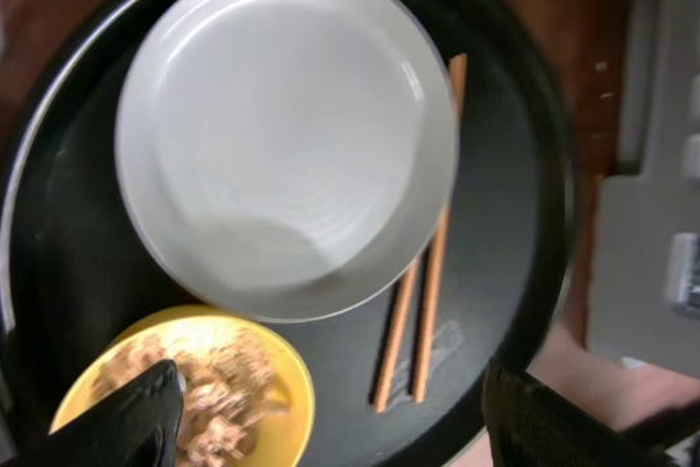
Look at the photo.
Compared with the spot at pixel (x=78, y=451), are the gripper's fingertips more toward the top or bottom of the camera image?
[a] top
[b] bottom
a
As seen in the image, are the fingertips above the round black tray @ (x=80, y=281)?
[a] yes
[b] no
b
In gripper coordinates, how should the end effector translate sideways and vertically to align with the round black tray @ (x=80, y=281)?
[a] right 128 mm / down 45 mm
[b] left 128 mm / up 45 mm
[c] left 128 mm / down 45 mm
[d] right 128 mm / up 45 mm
c
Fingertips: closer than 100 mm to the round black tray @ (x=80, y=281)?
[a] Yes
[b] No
b
